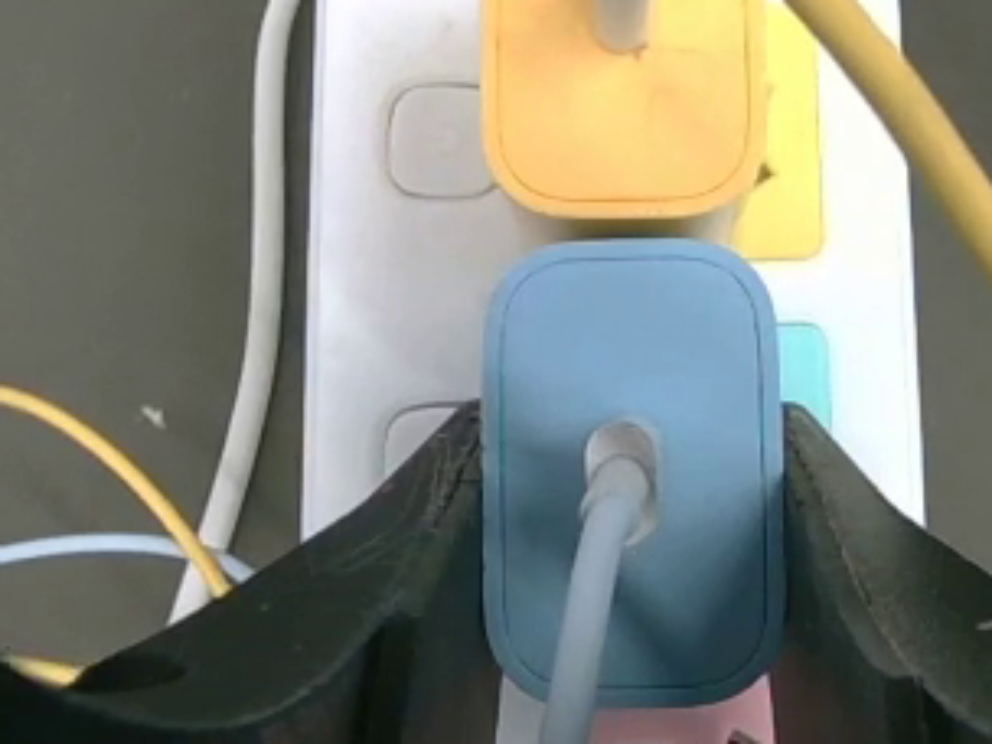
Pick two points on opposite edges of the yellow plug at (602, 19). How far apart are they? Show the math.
True span ~ 2.7 cm
Edge pixels: (484, 19), (765, 19)
Span in the image = 765 - 484 = 281 px
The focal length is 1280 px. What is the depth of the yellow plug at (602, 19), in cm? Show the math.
Distance = focal length * true span / span in the image = 1280 * 2.7 / 281 = 12.3 cm
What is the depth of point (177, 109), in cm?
30.7
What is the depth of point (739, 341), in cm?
11.8
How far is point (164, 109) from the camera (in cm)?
30.6
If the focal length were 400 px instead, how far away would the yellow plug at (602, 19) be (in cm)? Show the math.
Distance = focal length * true span / span in the image = 400 * 2.7 / 281 = 3.8 cm
